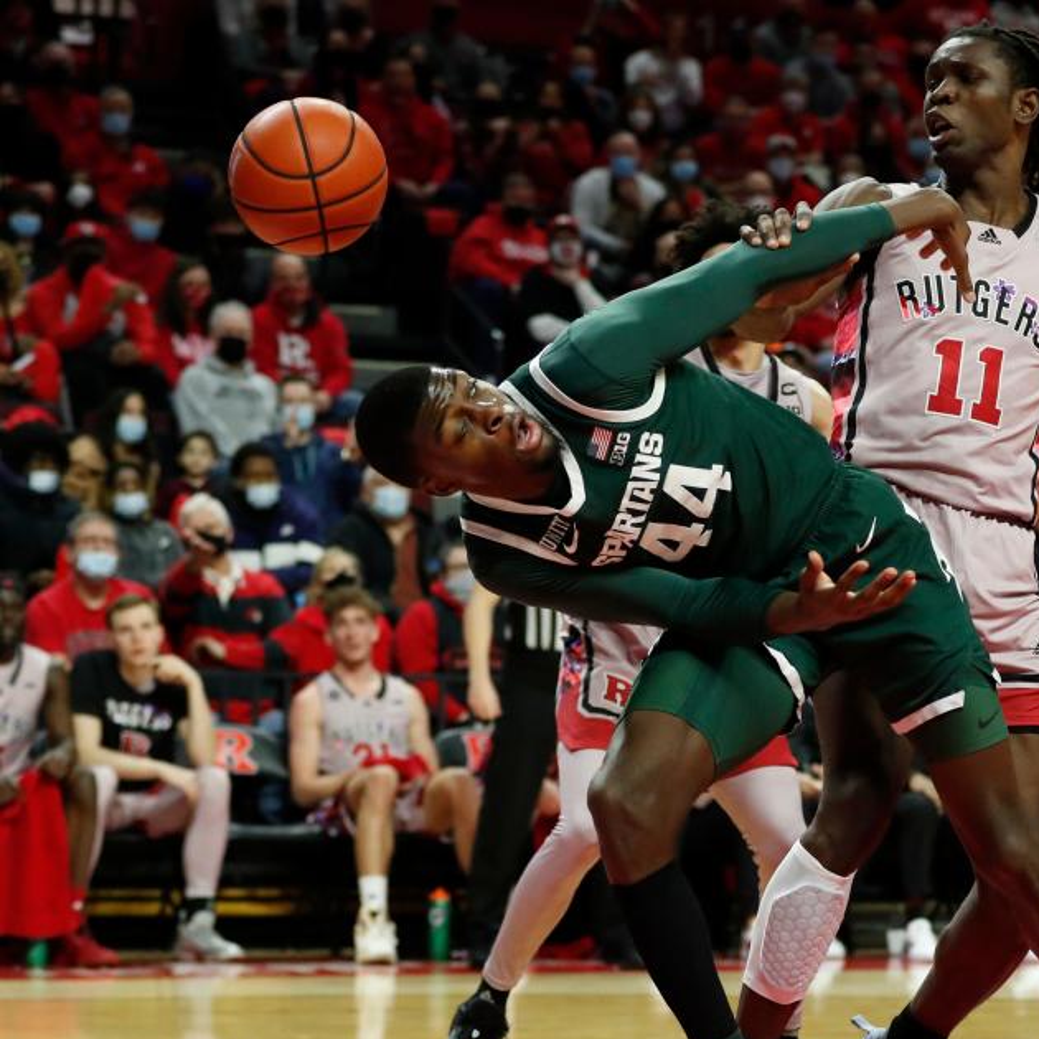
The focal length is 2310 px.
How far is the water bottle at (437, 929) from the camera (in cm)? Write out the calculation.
Edges: (440, 887), (438, 962)
Actual size ≈ 34.4 cm
Size in the image = sqrt((440 - 438)^2 + (962 - 887)^2) = 75 px
Distance = focal length * actual size / size in the image = 2310 * 34.4 / 75 = 1059.5 cm
